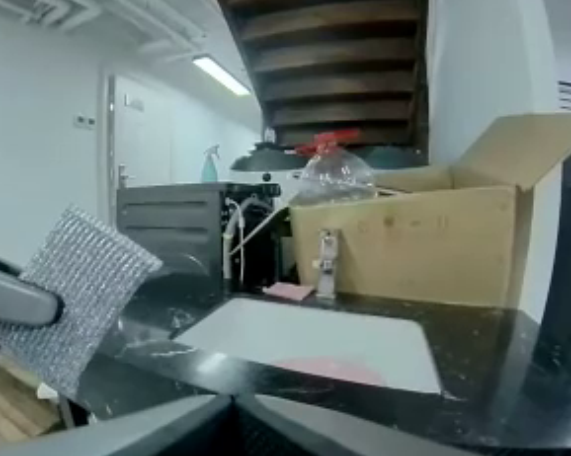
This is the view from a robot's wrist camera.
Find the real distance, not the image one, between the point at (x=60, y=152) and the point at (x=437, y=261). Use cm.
258.8 cm or so.
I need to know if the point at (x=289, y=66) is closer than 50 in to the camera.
no
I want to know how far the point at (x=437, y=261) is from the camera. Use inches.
I'd estimate 27.1 in.
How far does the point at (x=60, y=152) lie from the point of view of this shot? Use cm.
Somewhere near 195.9 cm.
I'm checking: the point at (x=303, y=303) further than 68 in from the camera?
no
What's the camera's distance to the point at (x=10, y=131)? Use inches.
Approximately 60.8 in.
